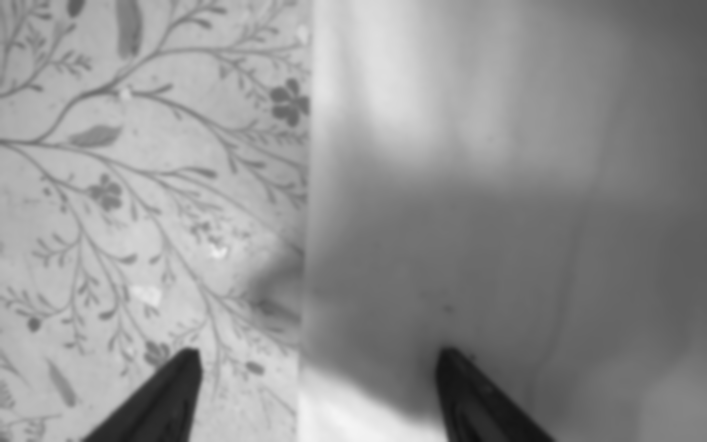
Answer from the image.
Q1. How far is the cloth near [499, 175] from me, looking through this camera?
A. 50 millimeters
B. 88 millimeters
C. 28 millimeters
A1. B. 88 millimeters

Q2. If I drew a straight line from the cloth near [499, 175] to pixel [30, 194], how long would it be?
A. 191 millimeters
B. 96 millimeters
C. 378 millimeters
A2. A. 191 millimeters

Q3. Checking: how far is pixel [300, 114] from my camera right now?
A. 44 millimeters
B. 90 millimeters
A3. B. 90 millimeters

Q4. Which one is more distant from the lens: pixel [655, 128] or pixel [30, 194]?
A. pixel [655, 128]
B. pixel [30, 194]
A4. B. pixel [30, 194]

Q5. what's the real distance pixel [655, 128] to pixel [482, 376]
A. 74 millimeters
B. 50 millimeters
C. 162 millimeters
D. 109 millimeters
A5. A. 74 millimeters

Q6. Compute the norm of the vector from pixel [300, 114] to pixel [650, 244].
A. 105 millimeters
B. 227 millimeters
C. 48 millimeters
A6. A. 105 millimeters

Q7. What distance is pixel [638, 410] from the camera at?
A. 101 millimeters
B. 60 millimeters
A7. A. 101 millimeters

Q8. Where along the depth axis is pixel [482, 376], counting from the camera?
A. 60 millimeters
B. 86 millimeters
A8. B. 86 millimeters

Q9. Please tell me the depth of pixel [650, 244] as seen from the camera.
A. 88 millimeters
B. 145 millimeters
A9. A. 88 millimeters

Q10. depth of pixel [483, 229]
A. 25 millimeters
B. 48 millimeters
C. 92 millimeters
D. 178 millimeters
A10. C. 92 millimeters

